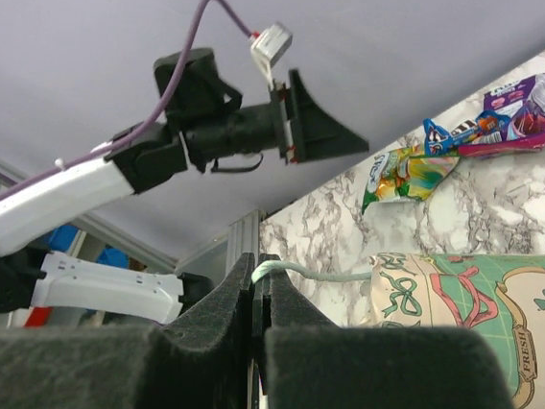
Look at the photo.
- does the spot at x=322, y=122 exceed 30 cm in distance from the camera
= Yes
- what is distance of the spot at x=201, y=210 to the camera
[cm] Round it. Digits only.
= 86
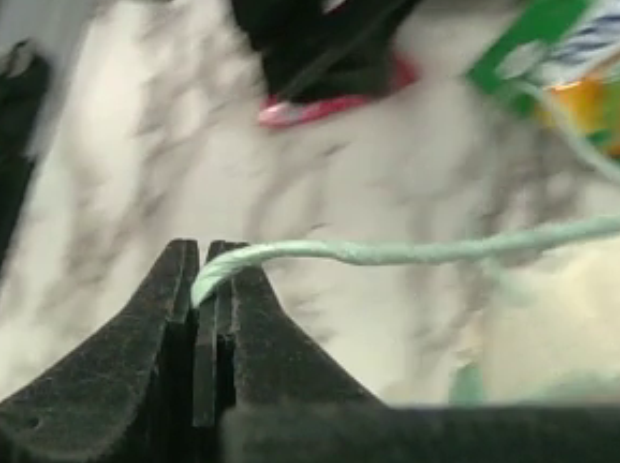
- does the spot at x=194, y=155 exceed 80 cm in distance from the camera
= No
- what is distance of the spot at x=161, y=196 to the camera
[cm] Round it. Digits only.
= 52
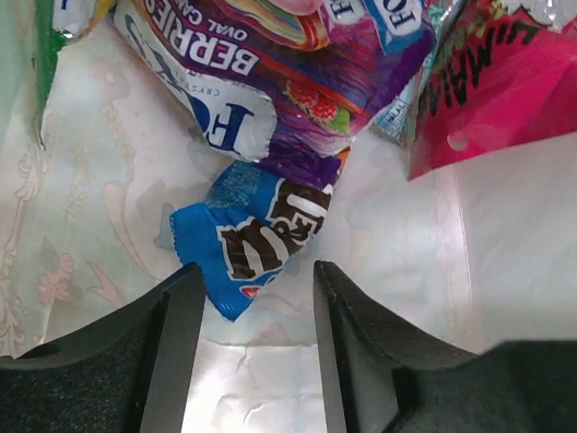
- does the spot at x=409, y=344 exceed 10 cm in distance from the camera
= No
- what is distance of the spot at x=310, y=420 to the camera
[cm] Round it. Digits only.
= 17
